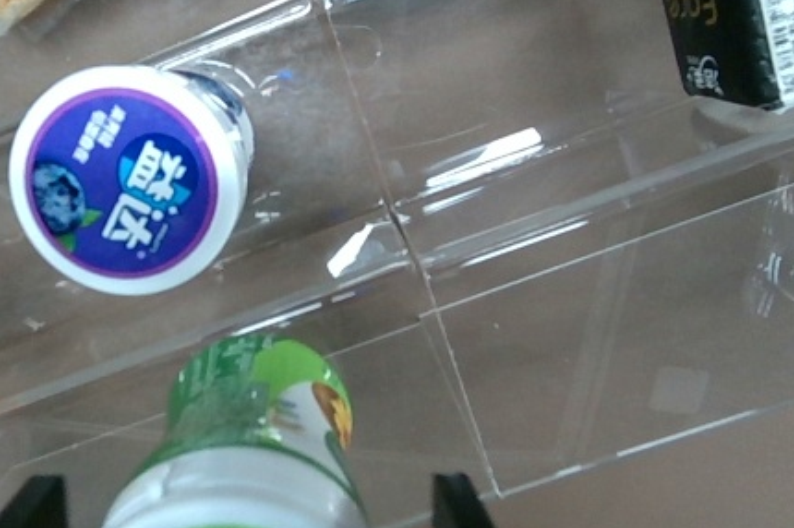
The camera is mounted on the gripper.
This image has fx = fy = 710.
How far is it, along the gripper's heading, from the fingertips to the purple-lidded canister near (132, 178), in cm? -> 1.9 cm.
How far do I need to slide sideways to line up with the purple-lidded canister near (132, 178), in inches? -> 1.2 in to the left.
